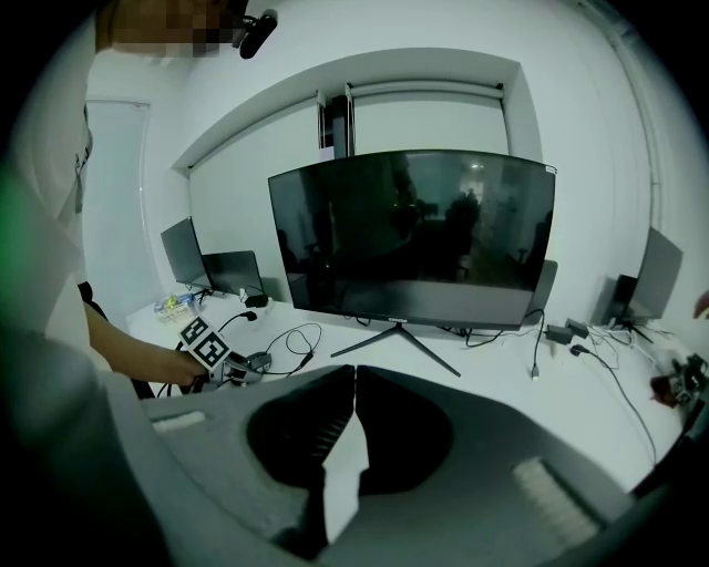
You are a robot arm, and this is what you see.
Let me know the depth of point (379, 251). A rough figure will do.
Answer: 34 centimeters
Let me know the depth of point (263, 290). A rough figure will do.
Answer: 75 centimeters
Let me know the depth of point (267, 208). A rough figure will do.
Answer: 81 centimeters
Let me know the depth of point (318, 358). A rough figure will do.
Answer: 43 centimeters
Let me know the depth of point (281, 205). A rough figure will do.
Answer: 36 centimeters
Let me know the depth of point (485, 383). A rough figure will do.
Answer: 29 centimeters
